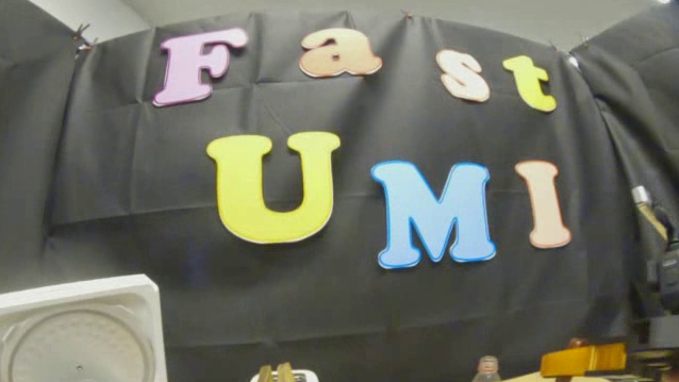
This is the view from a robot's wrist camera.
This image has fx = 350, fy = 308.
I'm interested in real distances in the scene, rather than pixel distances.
Input: Give me the direct distance from pixel (557, 172) to pixel (540, 268). Round it.
Output: Somewhere around 16 inches.
Input: Please report the distance between the lens and pixel (557, 172). Round it.
Output: I'd say 41 inches.
Input: how far away is pixel (59, 59) from the camera in this shot
Round it.
Output: 33 inches from the camera.
Input: Along the viewing direction, how far away is pixel (502, 188)? Round it.
Output: Roughly 40 inches from the viewpoint.
